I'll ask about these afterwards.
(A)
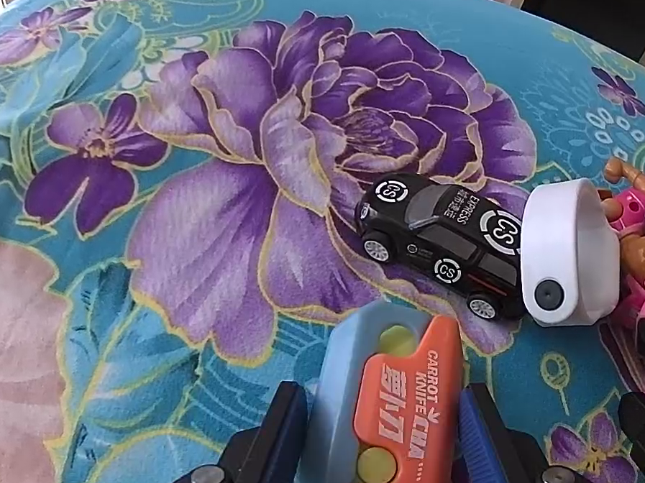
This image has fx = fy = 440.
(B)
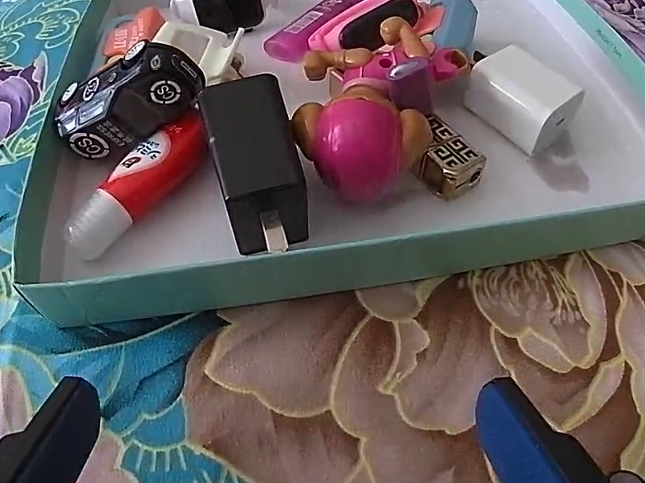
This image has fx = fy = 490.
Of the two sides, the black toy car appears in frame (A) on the right.
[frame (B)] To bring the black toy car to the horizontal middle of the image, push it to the right.
